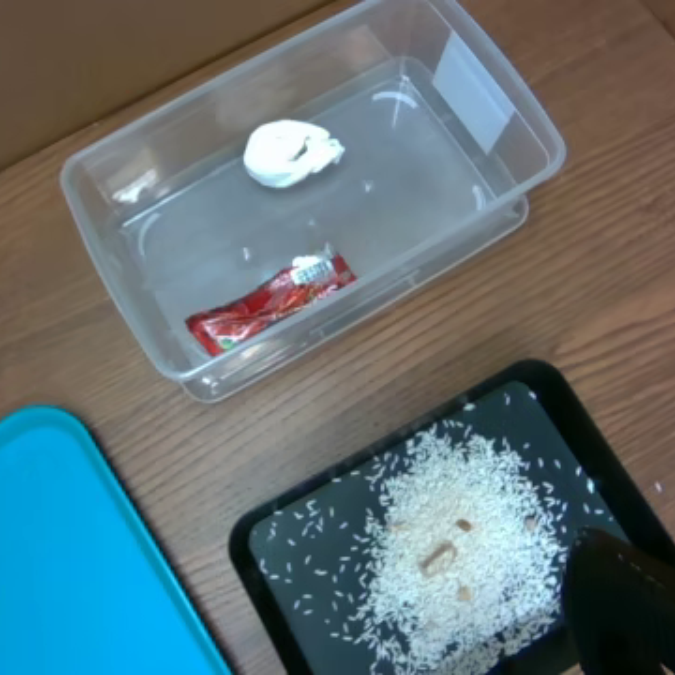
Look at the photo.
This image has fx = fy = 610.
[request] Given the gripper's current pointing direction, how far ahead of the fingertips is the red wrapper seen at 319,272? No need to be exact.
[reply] Around 40 cm forward.
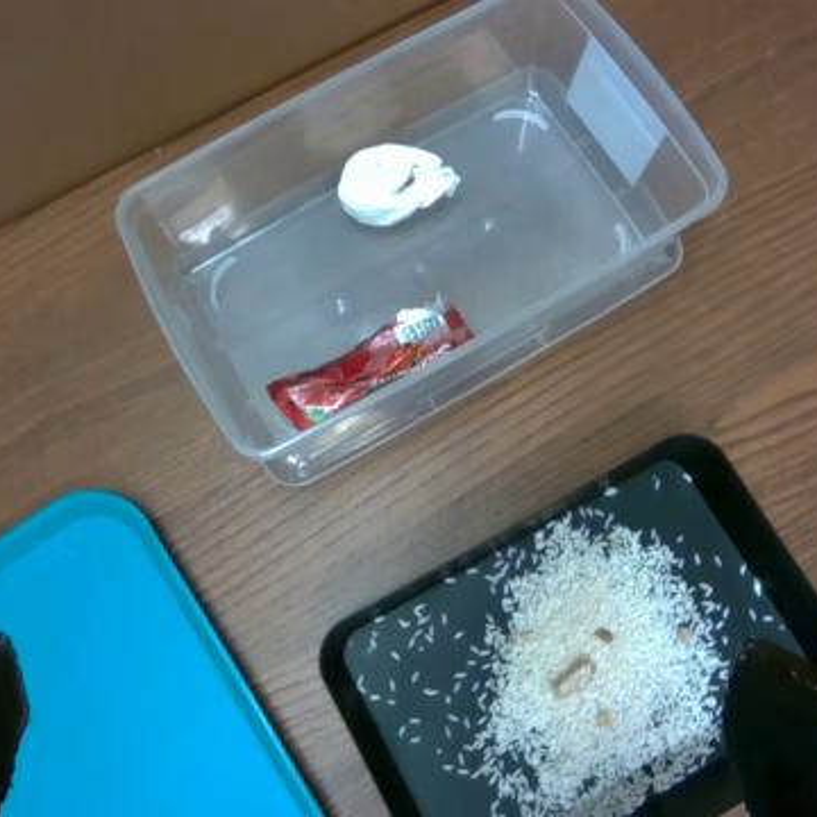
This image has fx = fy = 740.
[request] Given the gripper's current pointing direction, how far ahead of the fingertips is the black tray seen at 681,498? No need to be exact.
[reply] Around 33 cm forward.
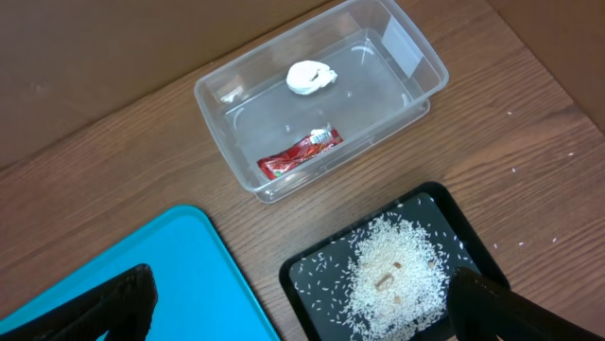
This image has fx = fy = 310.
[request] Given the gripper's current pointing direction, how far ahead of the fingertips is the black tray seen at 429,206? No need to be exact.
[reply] Around 33 cm forward.
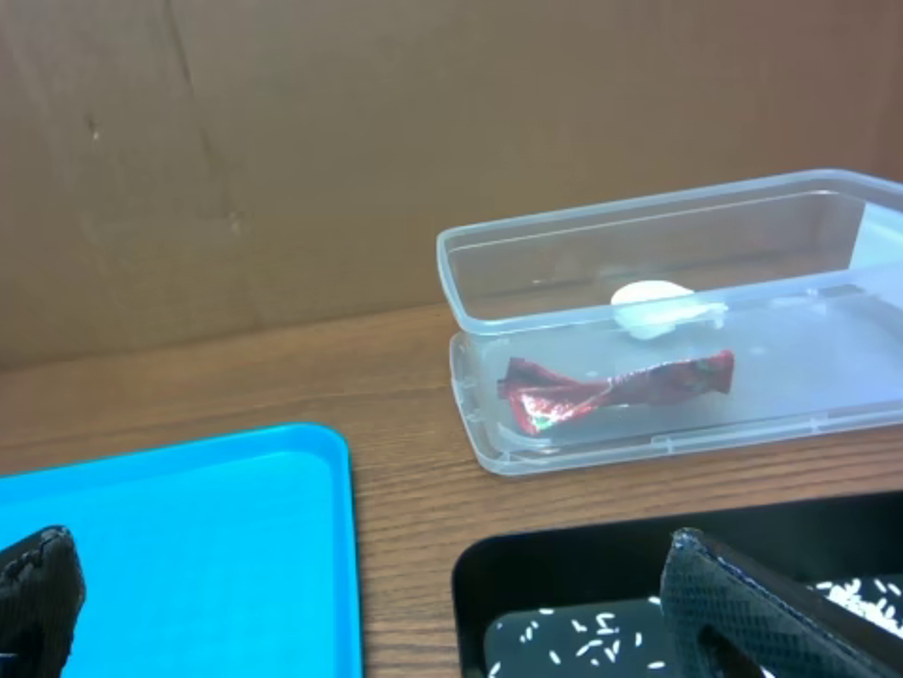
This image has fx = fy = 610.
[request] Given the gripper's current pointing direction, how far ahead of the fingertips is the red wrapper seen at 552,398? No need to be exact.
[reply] Around 24 cm forward.
